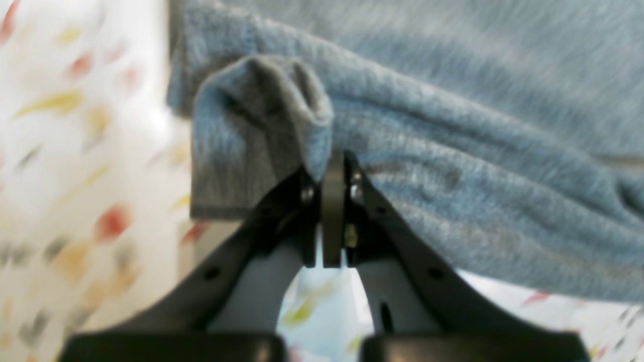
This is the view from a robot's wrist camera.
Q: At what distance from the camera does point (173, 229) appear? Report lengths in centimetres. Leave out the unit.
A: 10.8
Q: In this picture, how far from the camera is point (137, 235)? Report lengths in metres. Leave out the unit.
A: 0.107
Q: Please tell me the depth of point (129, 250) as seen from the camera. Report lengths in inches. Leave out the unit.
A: 4.2
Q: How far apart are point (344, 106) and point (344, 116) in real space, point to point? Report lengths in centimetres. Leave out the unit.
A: 0.4
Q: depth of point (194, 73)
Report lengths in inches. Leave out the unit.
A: 4.1
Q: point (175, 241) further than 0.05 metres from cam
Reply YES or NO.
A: YES
